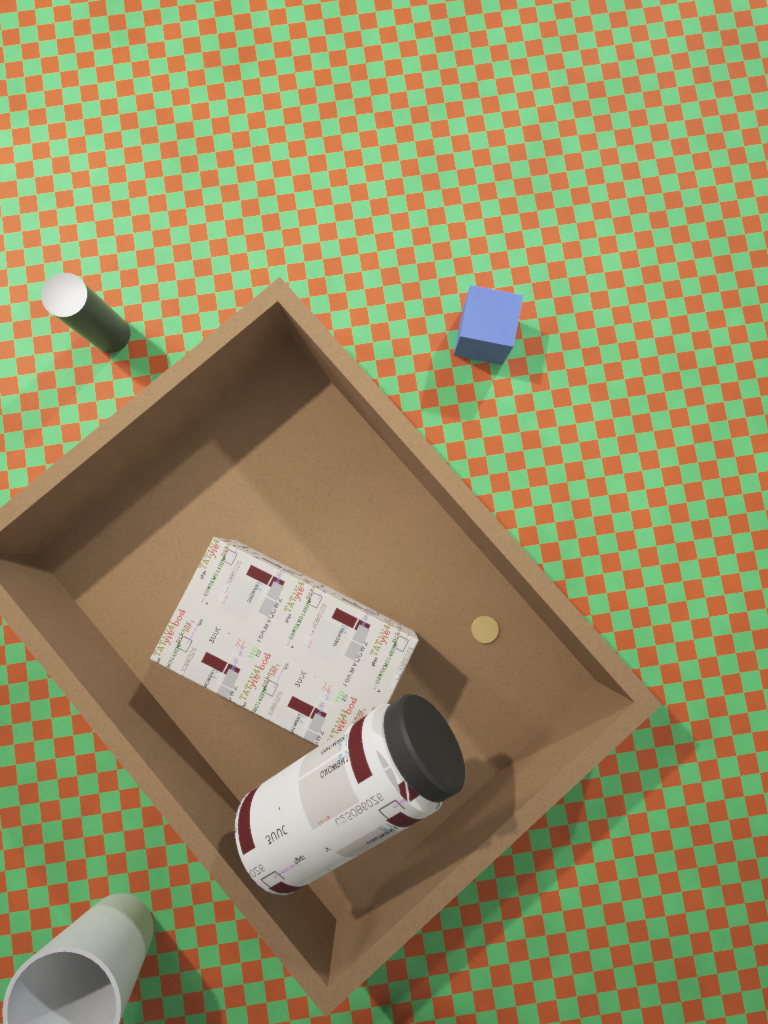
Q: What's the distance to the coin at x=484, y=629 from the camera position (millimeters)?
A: 468 mm.
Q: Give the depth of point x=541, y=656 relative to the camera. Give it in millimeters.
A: 468 mm.
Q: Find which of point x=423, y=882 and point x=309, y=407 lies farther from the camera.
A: Point x=309, y=407.
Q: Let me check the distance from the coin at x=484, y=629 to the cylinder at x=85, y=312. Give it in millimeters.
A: 386 mm.
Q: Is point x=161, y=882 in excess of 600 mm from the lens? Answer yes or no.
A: No.
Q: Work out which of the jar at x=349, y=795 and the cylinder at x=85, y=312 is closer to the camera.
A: The jar.
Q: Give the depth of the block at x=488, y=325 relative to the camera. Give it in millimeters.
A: 452 mm.
